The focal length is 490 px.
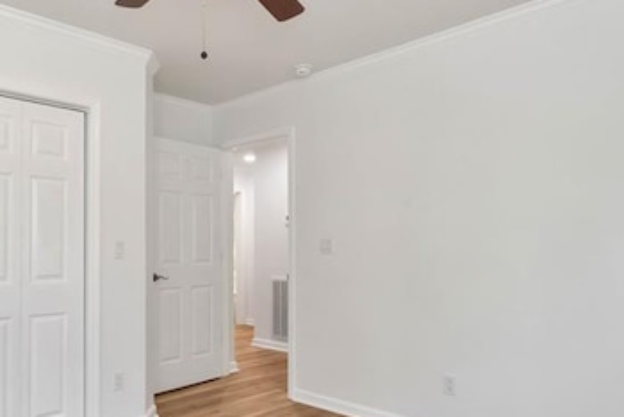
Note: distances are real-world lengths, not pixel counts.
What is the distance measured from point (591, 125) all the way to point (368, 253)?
1462mm

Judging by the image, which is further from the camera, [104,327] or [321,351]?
[321,351]

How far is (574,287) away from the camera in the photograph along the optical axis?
293cm

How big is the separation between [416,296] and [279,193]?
129 inches

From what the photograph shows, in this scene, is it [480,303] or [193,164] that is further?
[193,164]

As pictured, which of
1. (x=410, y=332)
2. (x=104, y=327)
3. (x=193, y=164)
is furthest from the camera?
(x=193, y=164)

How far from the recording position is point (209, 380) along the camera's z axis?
170 inches

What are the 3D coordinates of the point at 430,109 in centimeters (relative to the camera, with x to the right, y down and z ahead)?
(72, -62, 347)

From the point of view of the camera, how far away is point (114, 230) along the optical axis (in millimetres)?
3025

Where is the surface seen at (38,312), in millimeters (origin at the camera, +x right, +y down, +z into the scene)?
(-1628, 618, 2626)

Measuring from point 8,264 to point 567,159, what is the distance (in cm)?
314

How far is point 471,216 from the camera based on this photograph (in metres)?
3.28

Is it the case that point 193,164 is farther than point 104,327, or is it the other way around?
point 193,164

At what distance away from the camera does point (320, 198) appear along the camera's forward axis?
3.95 meters

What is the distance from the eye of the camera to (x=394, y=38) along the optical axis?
3.44 m

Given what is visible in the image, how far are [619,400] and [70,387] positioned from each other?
300 cm

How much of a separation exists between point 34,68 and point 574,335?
335 cm

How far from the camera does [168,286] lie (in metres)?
4.03

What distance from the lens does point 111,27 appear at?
2906 millimetres

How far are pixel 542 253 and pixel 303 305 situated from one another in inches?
67.2

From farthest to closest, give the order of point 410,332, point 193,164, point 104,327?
1. point 193,164
2. point 410,332
3. point 104,327

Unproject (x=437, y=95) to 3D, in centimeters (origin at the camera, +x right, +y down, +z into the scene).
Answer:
(75, -71, 345)

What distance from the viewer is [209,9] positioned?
9.13 feet
